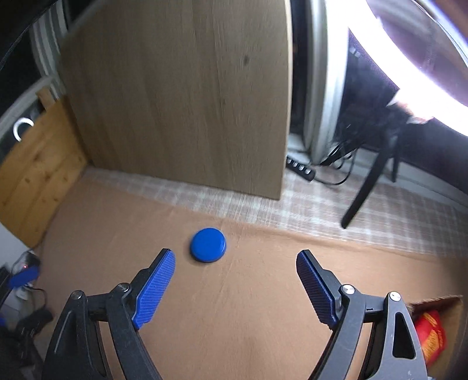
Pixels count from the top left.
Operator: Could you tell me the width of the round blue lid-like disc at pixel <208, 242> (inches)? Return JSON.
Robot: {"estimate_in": 2.0}
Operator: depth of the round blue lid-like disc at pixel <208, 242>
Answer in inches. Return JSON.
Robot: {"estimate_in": 9.7}
